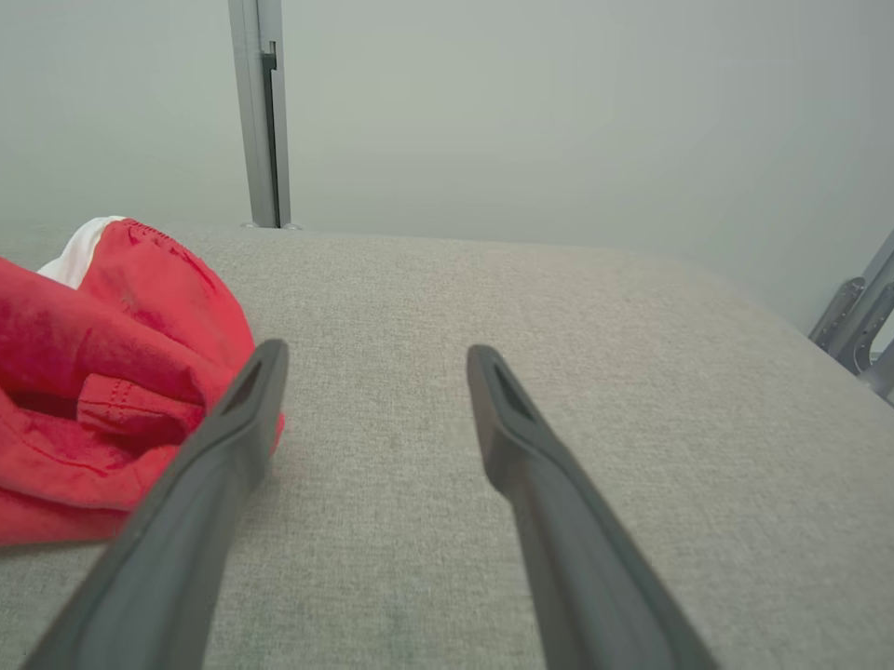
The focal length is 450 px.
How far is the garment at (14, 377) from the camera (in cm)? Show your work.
Actual size ≈ 10.4 cm
Opposite edges: (4, 259), (29, 542)
Apparent size = √((29 − 4)² + (542 − 259)²) = 284 px
Depth = focal length × actual size ÷ apparent size = 450 × 10.4 ÷ 284 = 16.5 cm
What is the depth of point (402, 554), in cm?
17.4
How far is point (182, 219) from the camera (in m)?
0.74
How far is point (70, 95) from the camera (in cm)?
63.5
